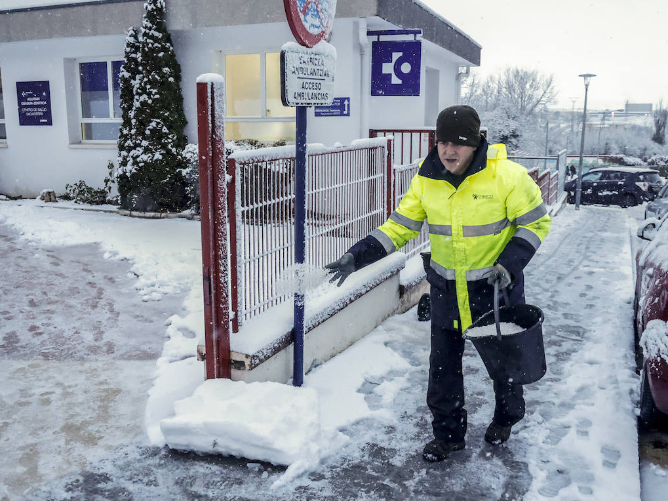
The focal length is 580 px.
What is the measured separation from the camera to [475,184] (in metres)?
3.08

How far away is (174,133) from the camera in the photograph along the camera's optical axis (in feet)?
33.6

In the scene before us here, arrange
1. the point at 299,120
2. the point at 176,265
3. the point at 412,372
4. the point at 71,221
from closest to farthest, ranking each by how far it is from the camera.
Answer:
the point at 299,120 → the point at 412,372 → the point at 176,265 → the point at 71,221

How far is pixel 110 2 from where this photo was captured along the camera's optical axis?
35.2ft

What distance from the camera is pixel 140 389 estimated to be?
4010 mm

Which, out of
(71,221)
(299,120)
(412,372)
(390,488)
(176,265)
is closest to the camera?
(390,488)

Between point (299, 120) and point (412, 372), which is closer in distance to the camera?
point (299, 120)

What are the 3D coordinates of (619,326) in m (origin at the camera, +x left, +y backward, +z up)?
(-2.72, -5.61, -0.73)

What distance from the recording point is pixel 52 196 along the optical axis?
11817 mm

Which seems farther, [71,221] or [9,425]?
[71,221]

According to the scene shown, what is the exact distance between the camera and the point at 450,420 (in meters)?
3.28

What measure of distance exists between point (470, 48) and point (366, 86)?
5730mm

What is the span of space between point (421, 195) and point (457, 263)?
0.44 metres

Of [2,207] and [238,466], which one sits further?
[2,207]

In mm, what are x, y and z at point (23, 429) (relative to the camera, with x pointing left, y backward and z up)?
(1821, -3425, -1052)

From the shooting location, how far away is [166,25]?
1048 cm

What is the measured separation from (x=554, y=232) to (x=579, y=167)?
283 inches

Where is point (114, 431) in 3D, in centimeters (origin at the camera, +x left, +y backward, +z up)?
(129, -344, -107)

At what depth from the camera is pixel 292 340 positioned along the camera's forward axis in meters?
3.97

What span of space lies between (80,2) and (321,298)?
9.40 meters

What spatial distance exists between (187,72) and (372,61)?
3.65 metres

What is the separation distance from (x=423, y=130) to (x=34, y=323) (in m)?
7.10

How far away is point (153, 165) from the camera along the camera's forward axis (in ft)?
33.1
